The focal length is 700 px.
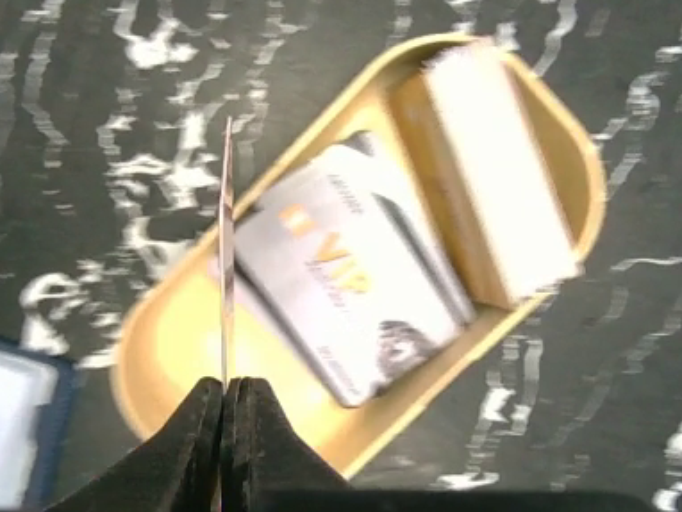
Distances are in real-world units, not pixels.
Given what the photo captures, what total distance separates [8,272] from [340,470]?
160 mm

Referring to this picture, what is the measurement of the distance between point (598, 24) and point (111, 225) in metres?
0.212

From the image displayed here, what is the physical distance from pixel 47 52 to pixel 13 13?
0.066ft

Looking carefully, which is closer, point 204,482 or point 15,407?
point 204,482

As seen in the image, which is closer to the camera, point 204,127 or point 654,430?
point 204,127

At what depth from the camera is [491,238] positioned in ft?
0.796

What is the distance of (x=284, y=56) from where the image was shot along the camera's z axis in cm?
28.7

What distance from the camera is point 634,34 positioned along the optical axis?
0.981 feet

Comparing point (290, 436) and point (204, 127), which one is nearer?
point (290, 436)

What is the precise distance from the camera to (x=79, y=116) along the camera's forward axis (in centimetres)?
28.1

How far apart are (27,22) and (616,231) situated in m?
0.255

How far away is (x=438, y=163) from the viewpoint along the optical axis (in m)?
0.257

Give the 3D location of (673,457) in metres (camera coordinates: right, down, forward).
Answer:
(0.146, 0.089, 0.319)

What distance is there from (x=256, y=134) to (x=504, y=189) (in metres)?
0.104

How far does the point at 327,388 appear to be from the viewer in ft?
0.956

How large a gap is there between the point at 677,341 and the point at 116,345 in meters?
0.240

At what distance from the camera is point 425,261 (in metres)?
0.280

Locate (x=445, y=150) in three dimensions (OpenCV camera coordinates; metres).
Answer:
(0.035, -0.035, 0.246)

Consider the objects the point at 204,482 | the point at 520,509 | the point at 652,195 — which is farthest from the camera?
the point at 652,195

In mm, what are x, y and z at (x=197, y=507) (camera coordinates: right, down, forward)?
(-16, 28, 74)

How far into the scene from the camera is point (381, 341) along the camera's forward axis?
0.282m

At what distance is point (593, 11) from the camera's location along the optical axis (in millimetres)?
297

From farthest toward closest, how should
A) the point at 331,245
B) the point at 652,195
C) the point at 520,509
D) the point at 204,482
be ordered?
the point at 652,195 → the point at 331,245 → the point at 204,482 → the point at 520,509
